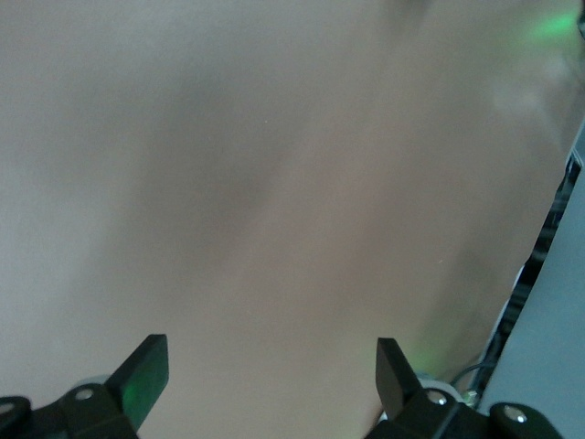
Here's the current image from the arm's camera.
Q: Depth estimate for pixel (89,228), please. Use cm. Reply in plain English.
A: 36.1 centimeters or so.
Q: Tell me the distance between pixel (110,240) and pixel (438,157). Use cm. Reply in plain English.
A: About 52.6 centimeters apart.
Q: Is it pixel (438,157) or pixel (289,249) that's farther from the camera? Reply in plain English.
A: The more distant is pixel (438,157).
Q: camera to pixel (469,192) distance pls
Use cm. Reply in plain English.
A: It's roughly 67.7 centimeters from the lens.
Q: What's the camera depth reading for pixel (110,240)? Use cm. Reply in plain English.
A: Around 37.3 centimeters.
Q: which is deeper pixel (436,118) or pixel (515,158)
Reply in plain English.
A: Pixel (515,158) is the more distant one.
